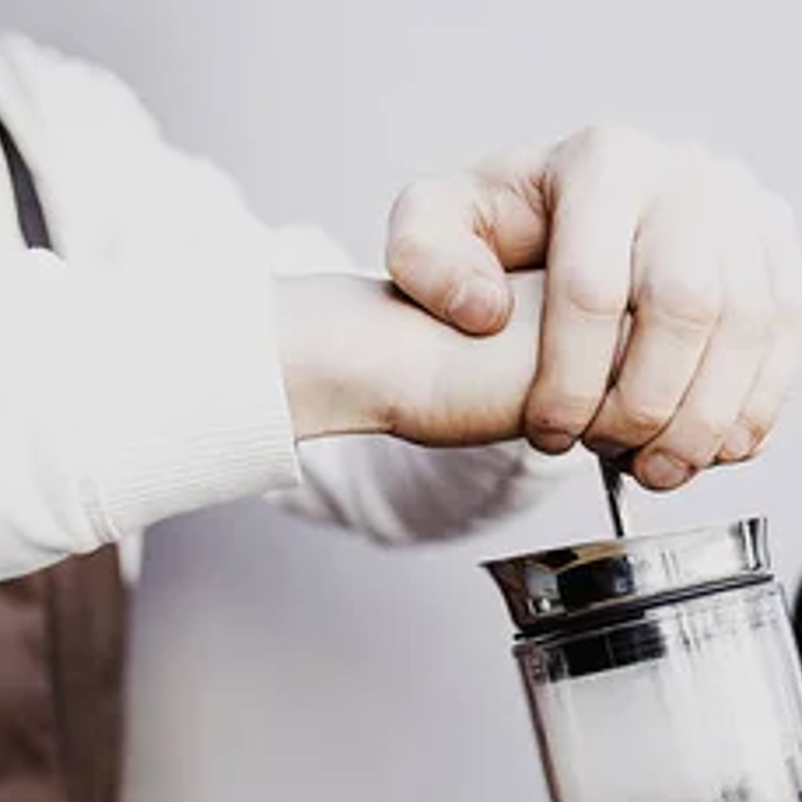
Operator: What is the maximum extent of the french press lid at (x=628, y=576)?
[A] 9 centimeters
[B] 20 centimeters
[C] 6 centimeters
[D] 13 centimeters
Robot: [A]
